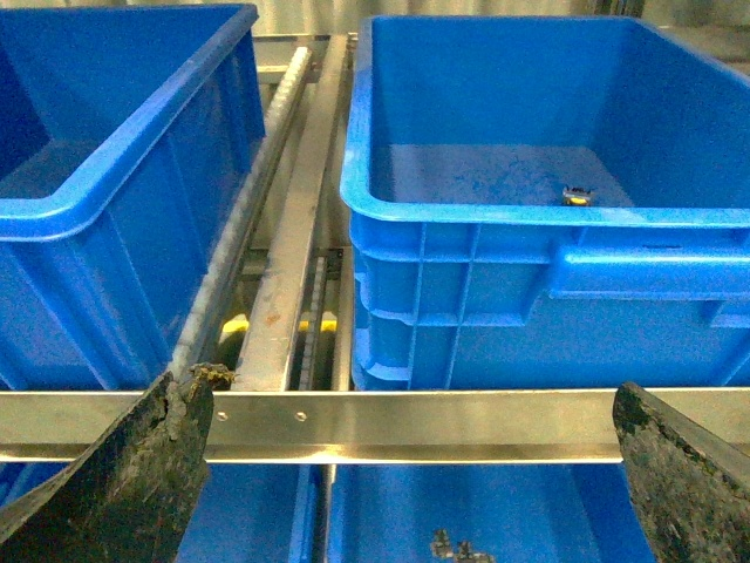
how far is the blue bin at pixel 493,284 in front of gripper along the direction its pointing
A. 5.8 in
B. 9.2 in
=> A. 5.8 in
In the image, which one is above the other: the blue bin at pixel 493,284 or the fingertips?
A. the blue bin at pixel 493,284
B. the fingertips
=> A. the blue bin at pixel 493,284
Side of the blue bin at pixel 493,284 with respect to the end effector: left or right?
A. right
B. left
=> A. right
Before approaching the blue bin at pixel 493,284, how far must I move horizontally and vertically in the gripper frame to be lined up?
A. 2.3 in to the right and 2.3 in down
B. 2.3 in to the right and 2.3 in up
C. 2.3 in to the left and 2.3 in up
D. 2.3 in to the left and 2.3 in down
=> A. 2.3 in to the right and 2.3 in down
